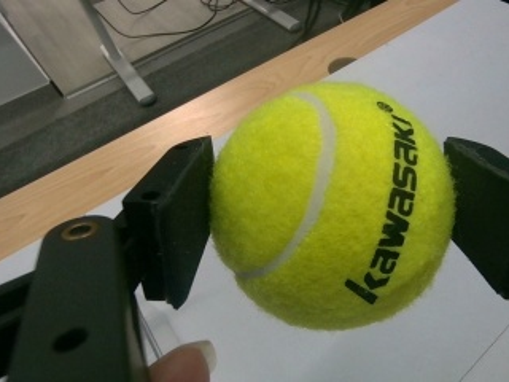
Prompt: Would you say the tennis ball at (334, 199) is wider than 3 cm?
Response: Yes.

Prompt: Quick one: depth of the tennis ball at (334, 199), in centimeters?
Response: 8.1

